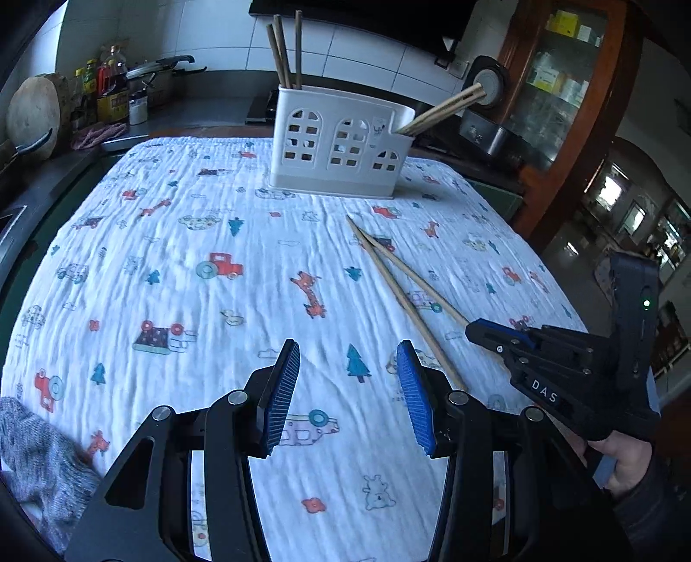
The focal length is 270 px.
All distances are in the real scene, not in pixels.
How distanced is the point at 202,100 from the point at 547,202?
1463 millimetres

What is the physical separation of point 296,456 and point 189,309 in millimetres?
141

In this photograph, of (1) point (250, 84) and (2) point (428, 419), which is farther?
(1) point (250, 84)

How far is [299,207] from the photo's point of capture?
0.330m

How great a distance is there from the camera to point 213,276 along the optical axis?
0.221 m

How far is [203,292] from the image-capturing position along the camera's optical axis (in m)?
0.206

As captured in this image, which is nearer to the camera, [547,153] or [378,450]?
[378,450]

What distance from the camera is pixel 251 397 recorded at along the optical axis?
7.8cm

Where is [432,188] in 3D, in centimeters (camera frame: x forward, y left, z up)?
(49.2, -16.8, 18.2)

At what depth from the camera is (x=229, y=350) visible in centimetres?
17.9

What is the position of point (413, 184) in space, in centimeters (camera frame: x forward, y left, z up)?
(47.4, -12.4, 17.9)

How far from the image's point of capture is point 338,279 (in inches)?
10.05

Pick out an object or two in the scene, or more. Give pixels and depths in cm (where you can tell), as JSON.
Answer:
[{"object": "chopsticks", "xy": [402, 293], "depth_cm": 25.6}, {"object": "cabinet", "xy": [561, 87]}, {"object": "grey cloth", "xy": [39, 448]}]

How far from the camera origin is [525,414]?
63mm

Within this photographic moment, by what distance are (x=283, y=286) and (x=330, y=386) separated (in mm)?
98

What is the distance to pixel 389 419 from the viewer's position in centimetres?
17.3

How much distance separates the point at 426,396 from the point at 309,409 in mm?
113

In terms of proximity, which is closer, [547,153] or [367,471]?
[367,471]
